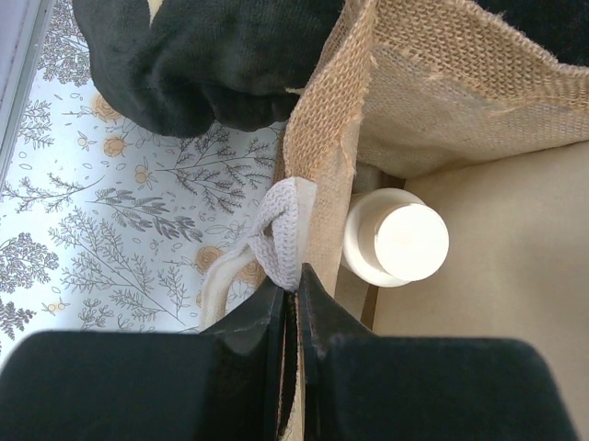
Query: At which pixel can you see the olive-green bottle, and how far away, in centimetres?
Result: not visible
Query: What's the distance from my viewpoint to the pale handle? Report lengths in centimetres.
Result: 11.6
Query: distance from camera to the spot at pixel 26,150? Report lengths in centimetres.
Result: 33.3
